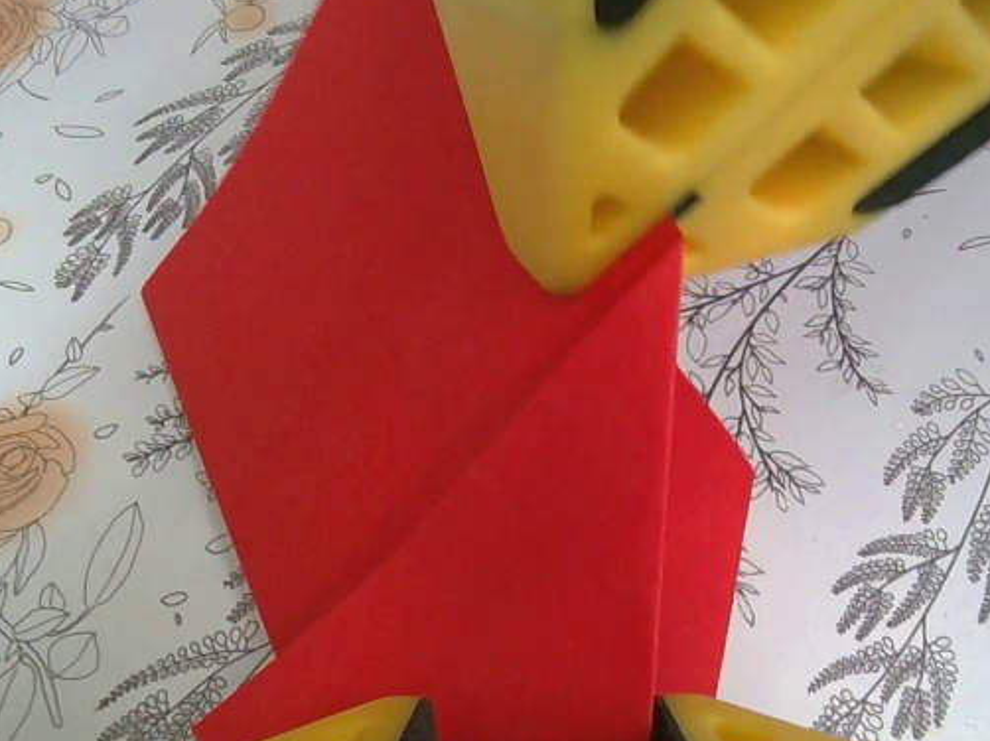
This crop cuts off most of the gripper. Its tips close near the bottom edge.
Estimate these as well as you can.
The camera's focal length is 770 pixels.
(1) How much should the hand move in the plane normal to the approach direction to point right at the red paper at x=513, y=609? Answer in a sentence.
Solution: Shift 3 millimeters to the left and 14 millimeters up.
